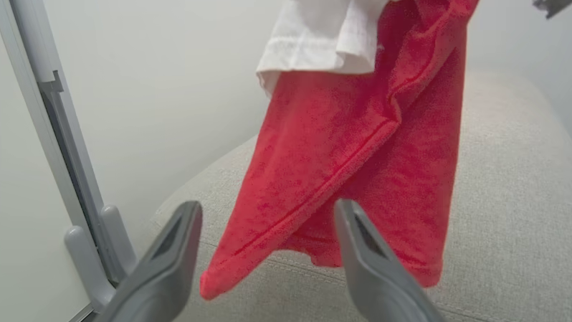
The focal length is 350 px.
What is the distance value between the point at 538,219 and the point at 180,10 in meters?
0.778

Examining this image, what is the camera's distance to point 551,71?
3.547 feet

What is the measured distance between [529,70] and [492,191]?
3.092 ft

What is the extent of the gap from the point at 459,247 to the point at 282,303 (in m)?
0.174

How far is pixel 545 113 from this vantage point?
24.89 inches

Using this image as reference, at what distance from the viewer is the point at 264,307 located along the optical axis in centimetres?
34.5

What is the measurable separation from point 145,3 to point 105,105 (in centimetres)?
22.6

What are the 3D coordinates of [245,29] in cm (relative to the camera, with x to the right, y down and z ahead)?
(-11.8, -38.5, 105.7)

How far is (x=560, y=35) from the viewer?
1.040 meters

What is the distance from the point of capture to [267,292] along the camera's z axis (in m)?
0.344

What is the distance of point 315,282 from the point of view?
326 mm

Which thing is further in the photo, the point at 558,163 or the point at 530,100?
the point at 530,100

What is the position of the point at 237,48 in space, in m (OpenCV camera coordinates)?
(-0.139, -0.324, 1.033)

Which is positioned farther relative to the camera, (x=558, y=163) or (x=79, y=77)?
(x=79, y=77)

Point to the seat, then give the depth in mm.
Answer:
(535, 247), 308 mm

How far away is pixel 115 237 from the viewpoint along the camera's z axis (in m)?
0.693

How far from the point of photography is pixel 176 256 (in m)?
0.087

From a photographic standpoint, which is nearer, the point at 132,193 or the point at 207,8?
the point at 132,193
